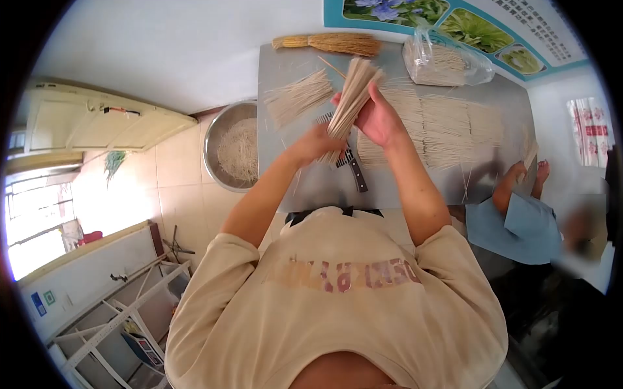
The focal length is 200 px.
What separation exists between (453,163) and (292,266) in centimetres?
75.0

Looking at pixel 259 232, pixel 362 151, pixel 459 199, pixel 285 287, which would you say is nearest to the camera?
pixel 285 287

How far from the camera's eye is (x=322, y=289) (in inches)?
10.39

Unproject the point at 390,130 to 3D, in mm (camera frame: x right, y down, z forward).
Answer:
(157, -127, 365)

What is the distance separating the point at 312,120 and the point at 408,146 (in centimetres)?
39.8

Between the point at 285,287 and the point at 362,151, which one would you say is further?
the point at 362,151

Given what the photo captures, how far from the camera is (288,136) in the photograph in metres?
0.68

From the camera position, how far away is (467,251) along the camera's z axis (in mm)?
274

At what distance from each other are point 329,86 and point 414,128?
34.2 cm

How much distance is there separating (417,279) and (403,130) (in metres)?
0.28

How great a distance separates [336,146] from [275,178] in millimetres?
149

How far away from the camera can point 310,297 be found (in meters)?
0.24

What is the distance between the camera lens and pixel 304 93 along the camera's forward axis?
0.65m

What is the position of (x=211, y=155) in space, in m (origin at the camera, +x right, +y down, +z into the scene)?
(-0.783, -0.309, 1.424)

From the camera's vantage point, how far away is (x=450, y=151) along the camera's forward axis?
64.3 cm

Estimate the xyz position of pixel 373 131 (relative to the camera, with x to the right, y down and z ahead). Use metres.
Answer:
(0.130, -0.132, 0.397)

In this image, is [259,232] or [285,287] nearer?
[285,287]

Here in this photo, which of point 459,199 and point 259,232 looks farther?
point 459,199

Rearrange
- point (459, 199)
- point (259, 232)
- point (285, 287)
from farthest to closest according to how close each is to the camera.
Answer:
1. point (459, 199)
2. point (259, 232)
3. point (285, 287)

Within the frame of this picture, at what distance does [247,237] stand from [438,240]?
0.38 m

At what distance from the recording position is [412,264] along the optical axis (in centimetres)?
32.7

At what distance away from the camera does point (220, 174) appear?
1.45 m

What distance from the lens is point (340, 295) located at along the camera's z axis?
24.3 cm
